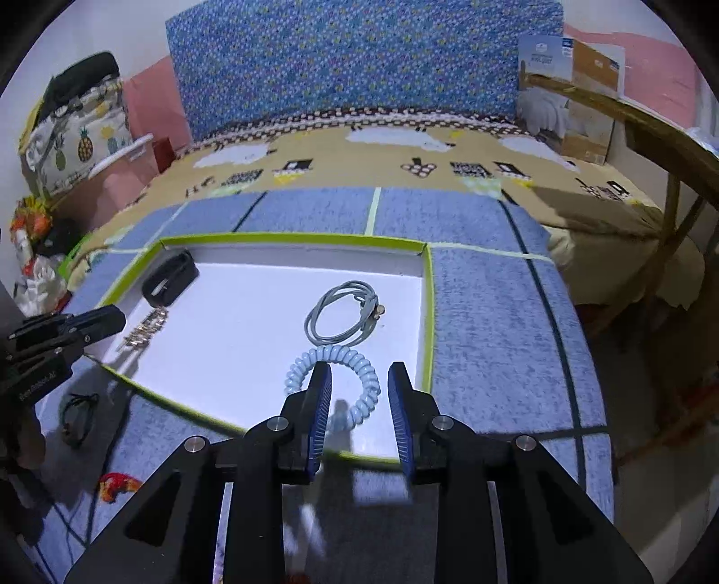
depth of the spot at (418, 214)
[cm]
Its depth is about 27.9 centimetres.
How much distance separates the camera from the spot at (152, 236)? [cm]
31.7 centimetres.
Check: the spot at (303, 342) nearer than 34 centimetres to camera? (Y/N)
Y
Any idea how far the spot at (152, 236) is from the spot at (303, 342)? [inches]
Looks like 12.7 inches.
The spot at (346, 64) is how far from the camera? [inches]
The camera is 35.1 inches from the spot at (346, 64).
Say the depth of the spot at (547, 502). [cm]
Roughly 4.3 centimetres.
